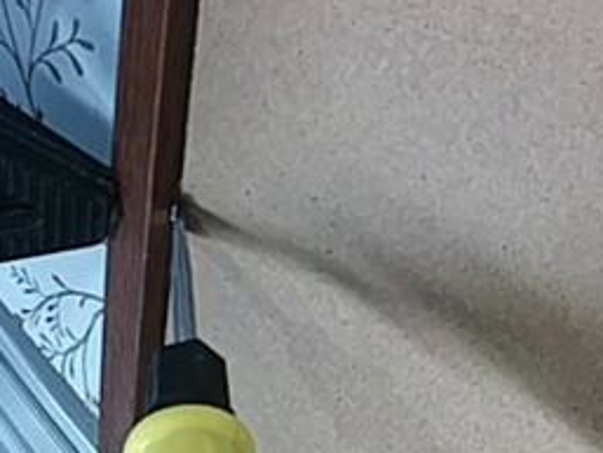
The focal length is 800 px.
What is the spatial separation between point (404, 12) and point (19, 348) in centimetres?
20.3

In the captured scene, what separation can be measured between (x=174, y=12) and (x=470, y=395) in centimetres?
9.0

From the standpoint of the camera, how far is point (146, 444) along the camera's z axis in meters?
0.11

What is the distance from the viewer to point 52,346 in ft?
0.81

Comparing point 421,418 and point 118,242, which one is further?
point 118,242

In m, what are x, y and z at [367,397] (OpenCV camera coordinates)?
(0.013, 0.032, 0.146)

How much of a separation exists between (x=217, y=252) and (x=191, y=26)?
0.05 metres

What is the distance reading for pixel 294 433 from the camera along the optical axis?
163 mm

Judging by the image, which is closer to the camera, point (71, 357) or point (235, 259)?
point (235, 259)

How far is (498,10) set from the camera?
110 mm

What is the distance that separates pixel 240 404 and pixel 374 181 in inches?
2.60

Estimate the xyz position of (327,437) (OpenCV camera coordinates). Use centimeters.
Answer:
(0.6, 4.2, 15.6)

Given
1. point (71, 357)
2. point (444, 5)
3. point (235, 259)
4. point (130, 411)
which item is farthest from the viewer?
point (71, 357)

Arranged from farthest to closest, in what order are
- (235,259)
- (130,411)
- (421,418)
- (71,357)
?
(71,357)
(130,411)
(235,259)
(421,418)

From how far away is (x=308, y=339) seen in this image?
0.503 feet

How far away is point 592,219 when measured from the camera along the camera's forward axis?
10.8 centimetres

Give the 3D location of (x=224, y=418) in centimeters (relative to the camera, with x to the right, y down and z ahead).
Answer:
(-1.0, 2.7, 10.9)

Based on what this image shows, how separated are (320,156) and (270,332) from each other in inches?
1.57

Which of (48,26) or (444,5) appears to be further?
(48,26)

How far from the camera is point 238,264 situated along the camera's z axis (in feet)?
0.53

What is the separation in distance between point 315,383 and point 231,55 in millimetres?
65

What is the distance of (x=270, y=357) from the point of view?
0.16 meters

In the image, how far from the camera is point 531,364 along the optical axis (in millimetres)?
120
